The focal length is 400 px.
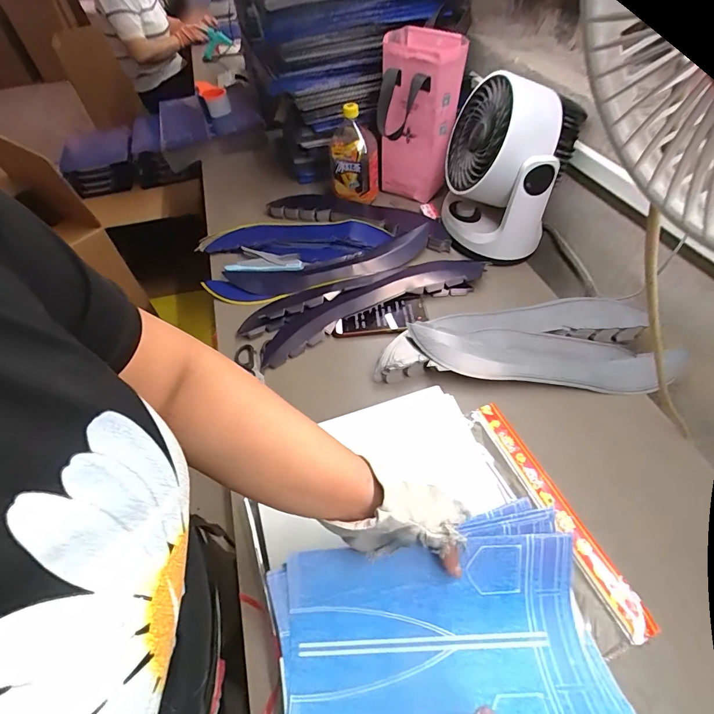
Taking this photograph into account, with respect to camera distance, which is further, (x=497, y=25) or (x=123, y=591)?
(x=497, y=25)

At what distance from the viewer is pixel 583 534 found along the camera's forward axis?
1.551 ft

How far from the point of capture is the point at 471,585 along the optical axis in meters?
0.40

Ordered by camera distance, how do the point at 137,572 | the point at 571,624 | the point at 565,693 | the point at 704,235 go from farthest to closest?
the point at 571,624, the point at 565,693, the point at 137,572, the point at 704,235

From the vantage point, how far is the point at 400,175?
945 mm

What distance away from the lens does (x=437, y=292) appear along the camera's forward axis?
29.40 inches

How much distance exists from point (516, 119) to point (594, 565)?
2.280 feet

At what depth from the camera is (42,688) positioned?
133mm

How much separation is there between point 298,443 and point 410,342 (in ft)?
1.13

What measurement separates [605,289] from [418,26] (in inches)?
24.58

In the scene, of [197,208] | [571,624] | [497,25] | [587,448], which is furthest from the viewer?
[197,208]

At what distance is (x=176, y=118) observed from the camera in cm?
129.9

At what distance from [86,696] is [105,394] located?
4.35 inches

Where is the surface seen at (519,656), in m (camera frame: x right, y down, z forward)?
(0.156, 0.288, 0.386)

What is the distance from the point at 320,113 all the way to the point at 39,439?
2.965ft

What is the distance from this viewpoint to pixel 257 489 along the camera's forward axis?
34.4cm

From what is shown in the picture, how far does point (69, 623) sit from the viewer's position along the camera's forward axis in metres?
0.15

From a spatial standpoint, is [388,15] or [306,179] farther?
[306,179]

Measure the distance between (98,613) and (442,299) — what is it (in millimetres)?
685

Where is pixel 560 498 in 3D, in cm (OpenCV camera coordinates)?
(25.5, 17.8, 50.4)

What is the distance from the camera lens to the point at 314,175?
1043 mm

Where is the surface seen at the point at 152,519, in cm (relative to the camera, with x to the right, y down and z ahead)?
(-9.3, 7.4, 18.4)

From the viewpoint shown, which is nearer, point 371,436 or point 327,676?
point 327,676
